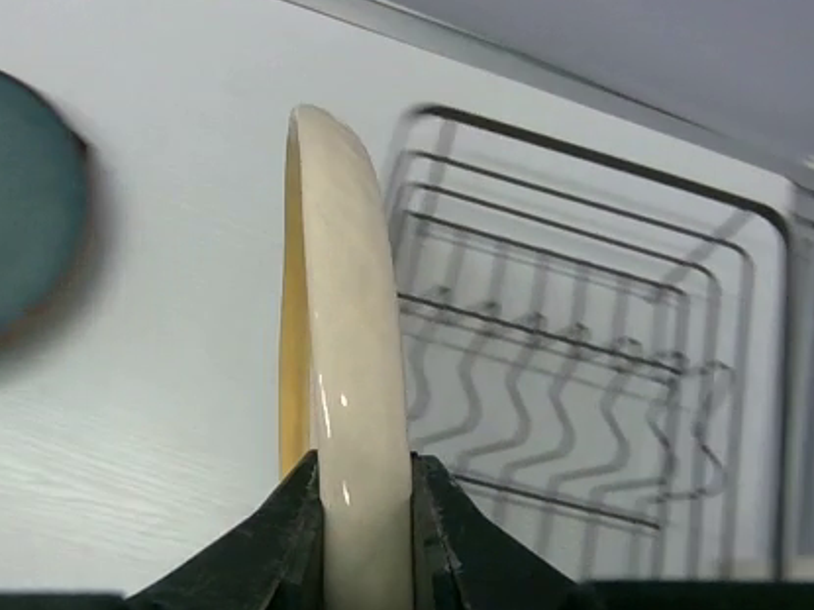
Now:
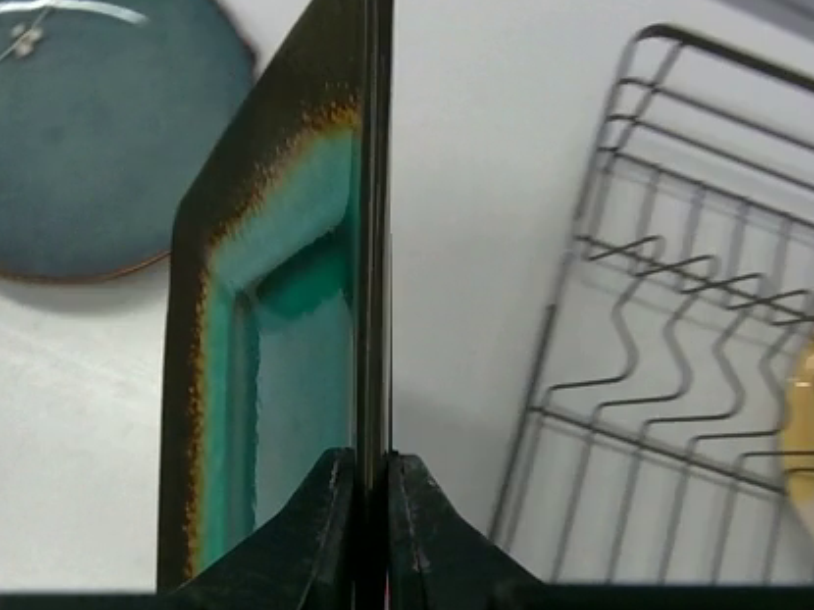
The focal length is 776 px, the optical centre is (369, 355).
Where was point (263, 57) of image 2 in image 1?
[98, 153]
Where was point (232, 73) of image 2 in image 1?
[66, 169]
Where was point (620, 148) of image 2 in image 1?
[429, 213]
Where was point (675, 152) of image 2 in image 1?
[480, 213]
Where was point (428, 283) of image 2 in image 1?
[259, 344]
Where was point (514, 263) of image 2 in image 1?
hidden
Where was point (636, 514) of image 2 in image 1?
hidden
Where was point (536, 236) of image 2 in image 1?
hidden
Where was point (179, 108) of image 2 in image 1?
[20, 204]
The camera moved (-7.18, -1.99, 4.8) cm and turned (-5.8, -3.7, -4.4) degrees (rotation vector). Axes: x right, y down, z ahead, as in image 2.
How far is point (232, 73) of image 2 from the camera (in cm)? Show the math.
In image 1: (66, 169)
Lens distortion: small
Without the rotation = (66, 169) rotated by (5.8, 3.7, 4.4) degrees = (132, 68)
Disparity in x = 132 − 232 = -100 px
Pixels from centre = 132 − 369 = -237 px
Depth = (focal length × move right − pixels from centre × move ahead) / disparity = (776 × (-7.18) − (-237) × 4.8) / (-100) = (-5571.68 − (-1137.6)) / (-100) = -4434.08 / (-100) = 44.3 cm
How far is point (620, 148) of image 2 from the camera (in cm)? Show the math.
In image 1: (429, 213)
Lens distortion: small
Without the rotation = (429, 213) rotated by (5.8, 3.7, 4.4) degrees = (496, 136)
Disparity in x = 496 − 620 = -124 px
Pixels from centre = 496 − 369 = 127 px
Depth = (focal length × move right − pixels from centre × move ahead) / disparity = (776 × (-7.18) − 127 × 4.8) / (-124) = (-5571.68 − 609.6) / (-124) = -6181.28 / (-124) = 49.8 cm
